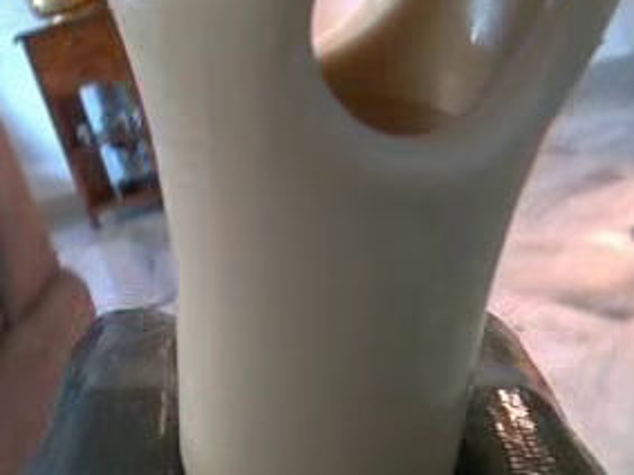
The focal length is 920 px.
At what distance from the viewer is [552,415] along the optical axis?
72mm

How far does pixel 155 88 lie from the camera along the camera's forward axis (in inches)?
2.46

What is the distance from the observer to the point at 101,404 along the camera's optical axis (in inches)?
2.73

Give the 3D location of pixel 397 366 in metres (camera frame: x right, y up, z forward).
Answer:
(0.005, -0.008, 0.059)

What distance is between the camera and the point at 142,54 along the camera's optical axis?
0.208 ft

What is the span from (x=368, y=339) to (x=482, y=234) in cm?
1.0

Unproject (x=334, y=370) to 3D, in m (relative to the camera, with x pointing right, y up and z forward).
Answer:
(0.001, -0.008, 0.057)

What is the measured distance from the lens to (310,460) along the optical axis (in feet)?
0.196

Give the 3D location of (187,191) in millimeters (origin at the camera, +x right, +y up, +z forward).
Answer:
(-8, 3, 58)

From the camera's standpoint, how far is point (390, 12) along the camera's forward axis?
6.8 centimetres

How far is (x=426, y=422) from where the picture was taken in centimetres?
6.2

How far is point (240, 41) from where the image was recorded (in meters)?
0.062

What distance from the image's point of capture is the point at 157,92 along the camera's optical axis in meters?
0.062
